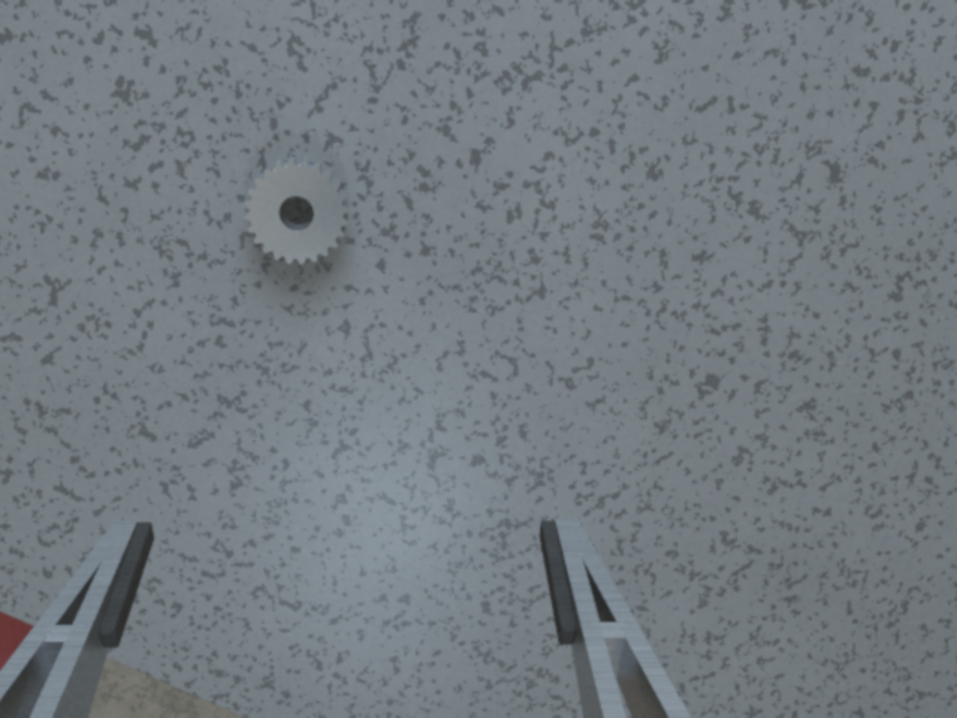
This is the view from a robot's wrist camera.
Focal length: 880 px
Q: fingers to the gear how far
A) 5.4 cm B) 11.2 cm C) 2.6 cm D) 23.1 cm
A: D
Q: Based on this wrist cam shot, is the surface at x=163, y=672 left of where the TCP is now?
A) Yes B) No
A: A
Q: How deep is the surface at x=163, y=672 relative to the fingertips, in the gripper's pointing direction?
A) 83.3 cm B) 29.8 cm C) 49.9 cm D) 17.8 cm
A: D
